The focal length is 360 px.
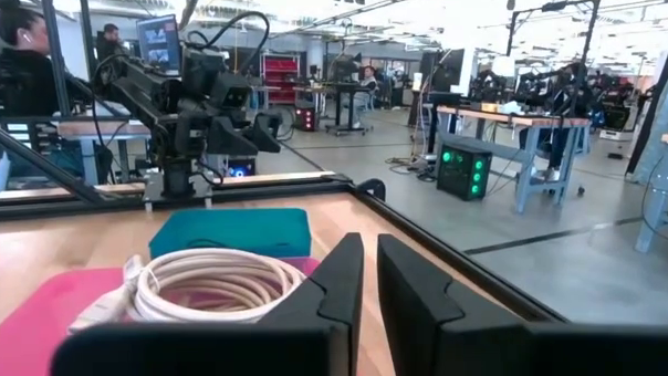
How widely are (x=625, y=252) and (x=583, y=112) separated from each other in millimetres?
1401

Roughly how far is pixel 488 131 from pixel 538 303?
159.26 inches

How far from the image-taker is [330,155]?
495.1 centimetres

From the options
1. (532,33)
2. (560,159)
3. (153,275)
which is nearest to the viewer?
(153,275)

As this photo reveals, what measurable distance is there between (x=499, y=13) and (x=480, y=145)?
2.39 metres

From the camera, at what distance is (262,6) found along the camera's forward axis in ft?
16.73

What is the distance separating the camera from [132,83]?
2.397 feet

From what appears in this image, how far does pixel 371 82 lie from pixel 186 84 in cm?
522.8

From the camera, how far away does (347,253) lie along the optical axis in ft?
0.29

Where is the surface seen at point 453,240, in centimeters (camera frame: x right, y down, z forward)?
(88.6, 38.7, 264.2)

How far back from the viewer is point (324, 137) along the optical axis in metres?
5.85

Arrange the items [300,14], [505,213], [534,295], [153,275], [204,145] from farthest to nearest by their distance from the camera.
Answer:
[300,14] > [505,213] > [534,295] > [204,145] > [153,275]

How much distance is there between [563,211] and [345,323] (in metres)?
3.89

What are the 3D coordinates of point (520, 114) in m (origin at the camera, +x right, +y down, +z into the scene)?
(1.646, -0.650, 3.136)

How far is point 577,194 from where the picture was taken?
3.86m

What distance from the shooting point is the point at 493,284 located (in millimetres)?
454

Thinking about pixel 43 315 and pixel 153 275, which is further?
pixel 43 315

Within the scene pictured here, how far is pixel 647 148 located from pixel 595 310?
3.72m

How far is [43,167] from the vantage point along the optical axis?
2.013 feet

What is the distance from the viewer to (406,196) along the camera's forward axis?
3590mm

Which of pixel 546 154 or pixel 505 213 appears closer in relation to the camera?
pixel 505 213

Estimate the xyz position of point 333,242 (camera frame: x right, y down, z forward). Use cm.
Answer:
(-0.1, 8.8, 58.1)

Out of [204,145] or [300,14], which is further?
[300,14]
